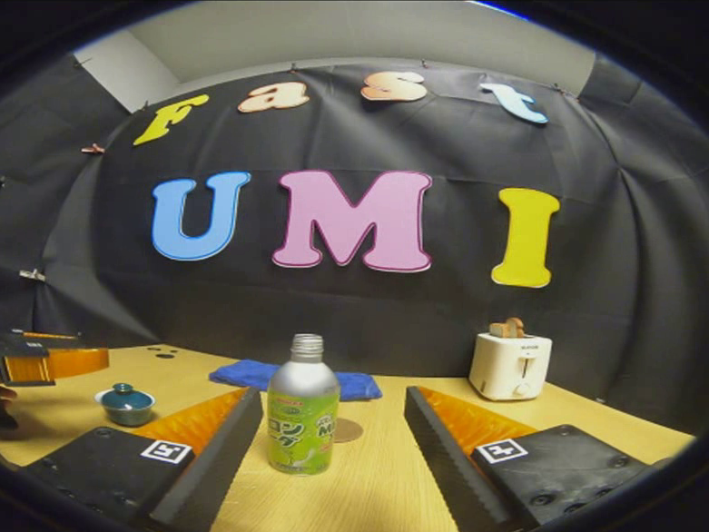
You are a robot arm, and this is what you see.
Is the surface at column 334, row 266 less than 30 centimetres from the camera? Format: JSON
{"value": false}
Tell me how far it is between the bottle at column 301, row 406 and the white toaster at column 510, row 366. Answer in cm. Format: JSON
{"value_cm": 42.4}
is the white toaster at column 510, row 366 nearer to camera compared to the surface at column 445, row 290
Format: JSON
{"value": true}
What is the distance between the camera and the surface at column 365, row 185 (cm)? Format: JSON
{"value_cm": 67.5}
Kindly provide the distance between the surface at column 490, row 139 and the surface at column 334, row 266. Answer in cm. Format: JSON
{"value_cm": 57.9}
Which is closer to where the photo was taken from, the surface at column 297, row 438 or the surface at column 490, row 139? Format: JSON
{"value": "surface at column 297, row 438"}
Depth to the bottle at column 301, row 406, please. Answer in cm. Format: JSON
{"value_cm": 21.0}
